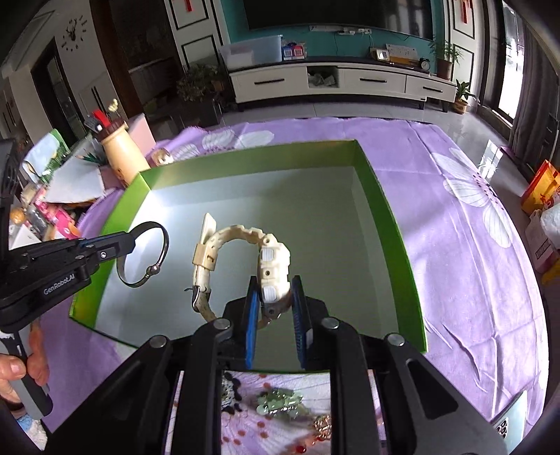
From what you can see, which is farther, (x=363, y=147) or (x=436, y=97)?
(x=436, y=97)

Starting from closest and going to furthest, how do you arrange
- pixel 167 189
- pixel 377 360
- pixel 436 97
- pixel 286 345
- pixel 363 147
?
pixel 377 360
pixel 286 345
pixel 167 189
pixel 363 147
pixel 436 97

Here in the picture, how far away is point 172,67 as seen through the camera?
2.551 m

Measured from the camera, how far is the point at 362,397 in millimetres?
40

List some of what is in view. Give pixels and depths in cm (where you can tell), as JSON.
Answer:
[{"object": "cream watch", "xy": [271, 265], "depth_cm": 10.9}, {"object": "purple-clothed counter", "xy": [472, 280]}]

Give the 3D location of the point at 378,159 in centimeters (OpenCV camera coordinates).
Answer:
(15.8, -10.6, 29.6)

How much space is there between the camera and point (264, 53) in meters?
1.246

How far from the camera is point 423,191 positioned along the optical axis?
24.3 cm

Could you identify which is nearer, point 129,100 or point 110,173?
point 110,173

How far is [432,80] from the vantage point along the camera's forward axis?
1.156 meters

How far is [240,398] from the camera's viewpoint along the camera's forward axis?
5.28 inches

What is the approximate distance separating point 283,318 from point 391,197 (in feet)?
0.644

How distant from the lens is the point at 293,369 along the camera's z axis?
145 mm

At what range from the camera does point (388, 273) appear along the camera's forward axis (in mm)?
144

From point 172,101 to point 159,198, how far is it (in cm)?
339.8

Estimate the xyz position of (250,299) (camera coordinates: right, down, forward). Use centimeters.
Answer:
(-1.1, 3.2, 9.3)

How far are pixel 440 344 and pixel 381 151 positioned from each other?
29.5 centimetres

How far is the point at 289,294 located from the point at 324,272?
0.099 meters
